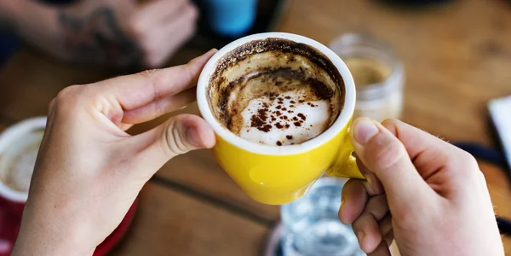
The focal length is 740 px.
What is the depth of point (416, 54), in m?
0.652
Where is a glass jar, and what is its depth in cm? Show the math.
Location: (372, 75)
Edges: (353, 33), (393, 117)
Size in the image = √((393 - 353)² + (117 - 33)²) = 93 px
Physical size ≈ 7.7 cm
Depth = focal length · physical size / size in the image = 740 · 7.7 / 93 = 61.3 cm
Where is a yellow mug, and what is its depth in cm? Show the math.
Location: (284, 160)
Edges: (198, 80), (362, 177)
Size in the image = √((362 - 198)² + (177 - 80)²) = 191 px
Physical size ≈ 10.7 cm
Depth = focal length · physical size / size in the image = 740 · 10.7 / 191 = 41.5 cm
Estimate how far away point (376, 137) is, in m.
0.421
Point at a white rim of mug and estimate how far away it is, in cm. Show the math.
Location: (277, 148)
Edges: (197, 97), (355, 97)
Size in the image = 355 - 197 = 158 px
Physical size ≈ 8.9 cm
Depth = focal length · physical size / size in the image = 740 · 8.9 / 158 = 41.7 cm
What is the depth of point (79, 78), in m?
0.648
